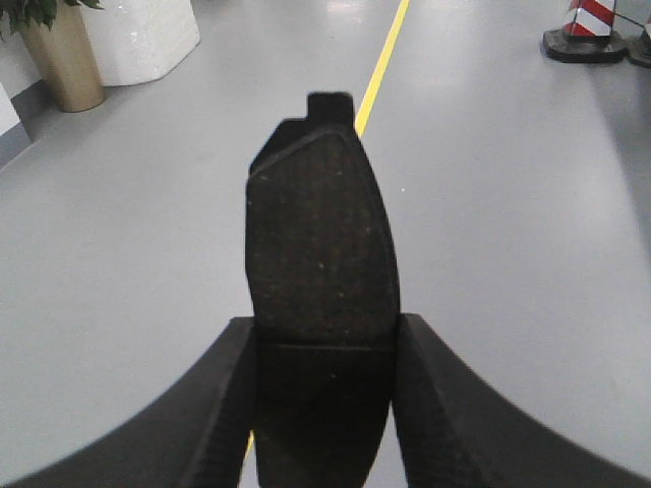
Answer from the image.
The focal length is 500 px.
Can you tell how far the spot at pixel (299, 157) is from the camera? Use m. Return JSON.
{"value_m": 0.120}
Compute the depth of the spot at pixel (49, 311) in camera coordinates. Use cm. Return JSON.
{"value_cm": 153.8}
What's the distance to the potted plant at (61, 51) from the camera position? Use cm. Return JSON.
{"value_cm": 241.3}
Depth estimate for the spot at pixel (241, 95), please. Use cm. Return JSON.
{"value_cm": 259.2}
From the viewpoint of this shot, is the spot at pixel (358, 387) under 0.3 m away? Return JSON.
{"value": true}
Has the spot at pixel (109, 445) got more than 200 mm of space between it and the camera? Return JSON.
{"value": false}
